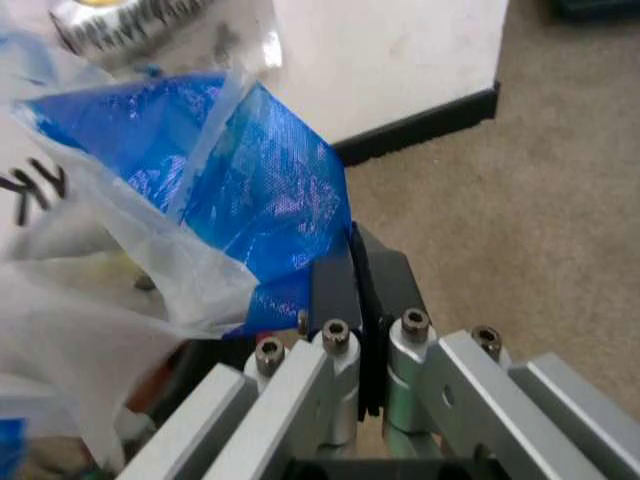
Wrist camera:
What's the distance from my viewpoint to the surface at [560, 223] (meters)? roughly 0.484m
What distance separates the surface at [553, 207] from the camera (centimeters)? roughly 49.9cm
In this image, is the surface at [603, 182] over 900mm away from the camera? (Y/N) N
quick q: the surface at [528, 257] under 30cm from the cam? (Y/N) N
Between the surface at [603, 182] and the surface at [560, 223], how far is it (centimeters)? roughly 9.6cm
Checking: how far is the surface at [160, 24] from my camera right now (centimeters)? roughly 39.3cm
